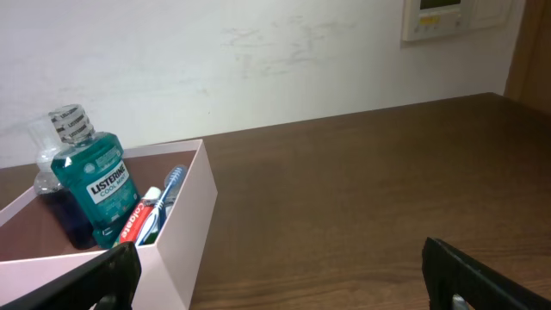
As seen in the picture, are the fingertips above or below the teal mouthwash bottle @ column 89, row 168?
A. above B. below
B
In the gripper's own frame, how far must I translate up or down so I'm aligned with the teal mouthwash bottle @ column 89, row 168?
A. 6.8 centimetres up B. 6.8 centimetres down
B
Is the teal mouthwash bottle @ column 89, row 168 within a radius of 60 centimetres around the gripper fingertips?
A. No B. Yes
B
